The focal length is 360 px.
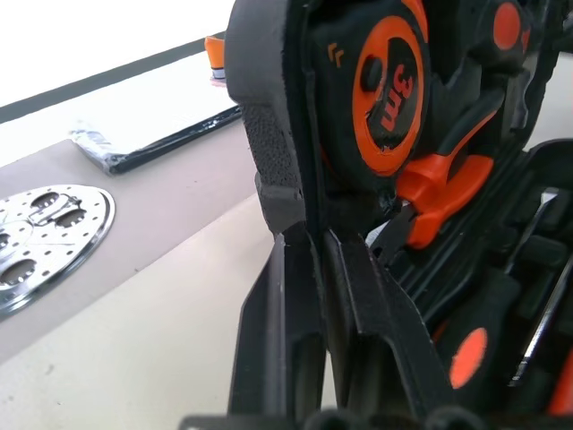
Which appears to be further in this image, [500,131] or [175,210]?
[175,210]

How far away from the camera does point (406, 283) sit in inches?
6.38

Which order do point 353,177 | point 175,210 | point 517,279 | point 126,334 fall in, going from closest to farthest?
point 353,177 < point 517,279 < point 126,334 < point 175,210

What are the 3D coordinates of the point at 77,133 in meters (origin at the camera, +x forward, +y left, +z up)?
(0.424, 0.252, 0.099)

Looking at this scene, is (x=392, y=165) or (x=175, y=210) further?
(x=175, y=210)

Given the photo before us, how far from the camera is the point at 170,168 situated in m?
0.38

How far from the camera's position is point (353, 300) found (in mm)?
64

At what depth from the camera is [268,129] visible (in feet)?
0.31

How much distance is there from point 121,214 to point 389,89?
28.9 centimetres

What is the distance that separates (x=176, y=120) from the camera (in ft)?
1.35

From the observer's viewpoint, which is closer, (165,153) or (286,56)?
(286,56)

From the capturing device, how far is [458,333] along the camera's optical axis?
0.15 metres

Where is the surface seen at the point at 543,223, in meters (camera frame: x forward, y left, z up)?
(0.186, -0.137, -0.004)

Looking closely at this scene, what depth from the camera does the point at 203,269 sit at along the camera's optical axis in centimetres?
24.3

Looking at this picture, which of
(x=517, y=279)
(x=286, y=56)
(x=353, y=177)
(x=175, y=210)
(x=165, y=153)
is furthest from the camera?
(x=165, y=153)

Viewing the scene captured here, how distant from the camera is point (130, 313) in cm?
22.5

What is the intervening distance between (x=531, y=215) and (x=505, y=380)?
96mm

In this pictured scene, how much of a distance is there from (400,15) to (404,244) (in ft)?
0.29

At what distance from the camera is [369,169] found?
0.11 meters

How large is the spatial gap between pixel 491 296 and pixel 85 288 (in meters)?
0.26

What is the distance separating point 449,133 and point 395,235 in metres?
0.06

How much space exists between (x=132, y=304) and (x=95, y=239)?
0.10 m

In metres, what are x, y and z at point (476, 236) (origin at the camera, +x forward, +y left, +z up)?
(0.179, -0.097, -0.010)
